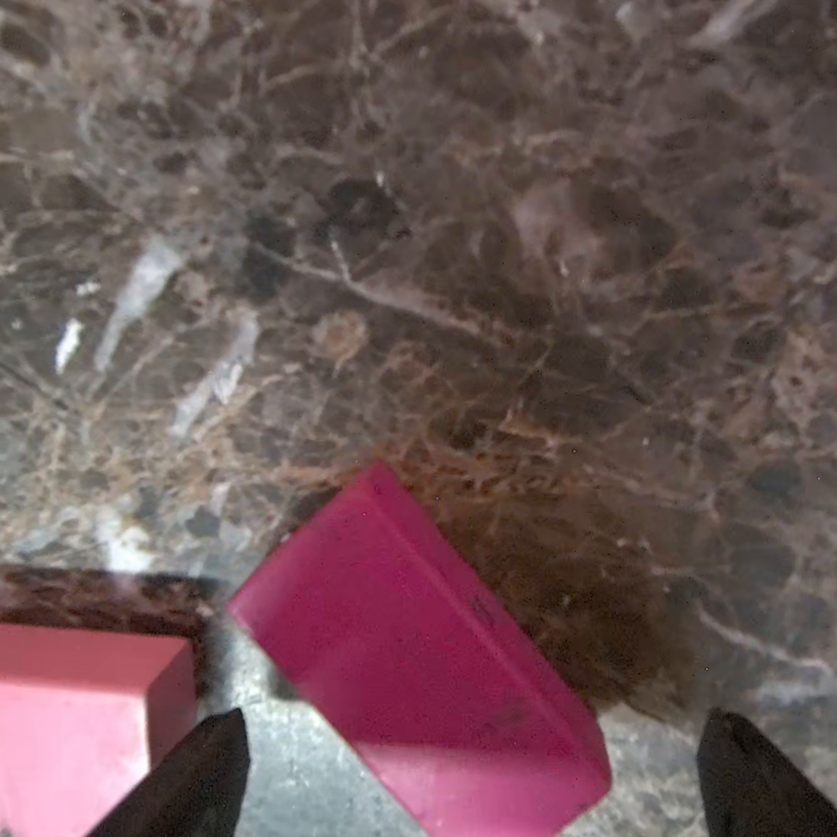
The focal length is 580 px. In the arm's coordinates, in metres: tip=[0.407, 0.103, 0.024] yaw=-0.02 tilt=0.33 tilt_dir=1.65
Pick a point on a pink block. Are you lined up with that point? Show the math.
Pink block: pixel (381, 625)
Going straight down, the gripper lands at: (471, 742)
Error right in the image ~ -0.013 m
Error up in the image ~ 0.022 m
Image right, in the arm's axes = (cos(yaw), sin(yaw)) = (cos(-0.02), sin(-0.02)) = (1.000, -0.020)
Image up, in the arm's axes = (-sin(yaw), cos(yaw)) = (0.020, 1.000)
Move = error right * image right + error up * image up = -0.013 * (1.000, -0.020) + 0.022 * (0.020, 1.000) = (-0.013, 0.022) m
New position = tip + move = (0.407, 0.103) + (-0.013, 0.022) = (0.394, 0.125) m
Length of the move = sqrt((-0.013)**2 + 0.022**2) = 0.026 m
Lined up (within 0.02 m)? 0.026 >= 0.02, so no
